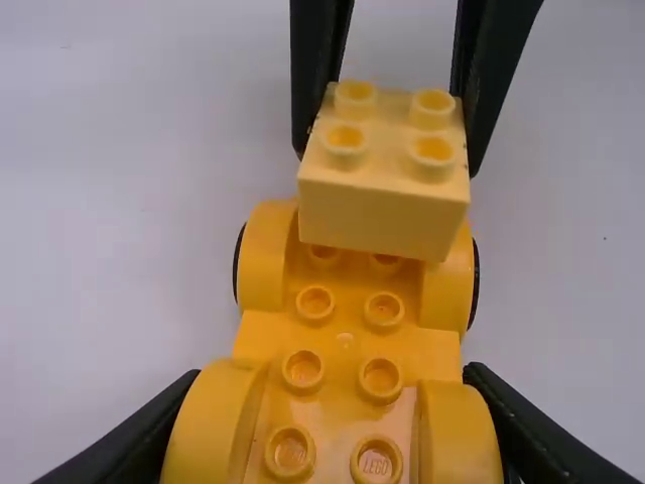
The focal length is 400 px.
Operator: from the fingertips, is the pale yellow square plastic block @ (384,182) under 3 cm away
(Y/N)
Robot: N
